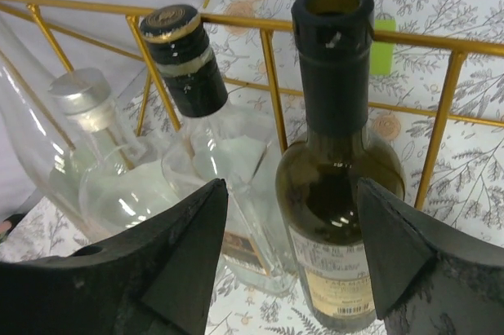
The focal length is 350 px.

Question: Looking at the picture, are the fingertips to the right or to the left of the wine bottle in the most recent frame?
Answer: left

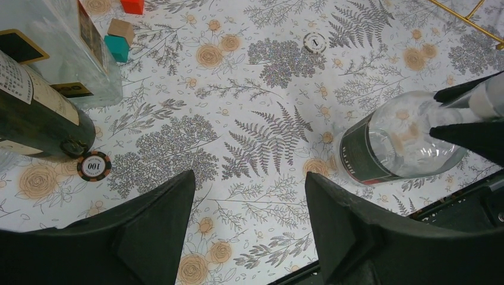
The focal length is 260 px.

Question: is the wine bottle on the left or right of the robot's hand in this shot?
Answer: left

